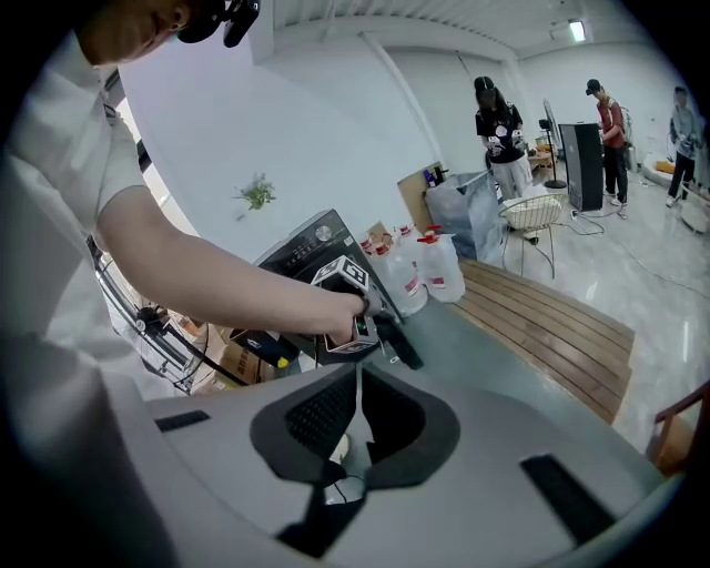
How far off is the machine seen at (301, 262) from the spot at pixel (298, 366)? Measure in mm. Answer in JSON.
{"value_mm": 1032}

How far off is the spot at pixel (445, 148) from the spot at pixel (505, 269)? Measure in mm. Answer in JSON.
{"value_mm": 1643}

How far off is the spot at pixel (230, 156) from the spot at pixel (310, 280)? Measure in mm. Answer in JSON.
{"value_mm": 1253}

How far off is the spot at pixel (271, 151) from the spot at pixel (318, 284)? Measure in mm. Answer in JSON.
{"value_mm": 1415}

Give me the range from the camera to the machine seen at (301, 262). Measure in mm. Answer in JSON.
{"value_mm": 705}

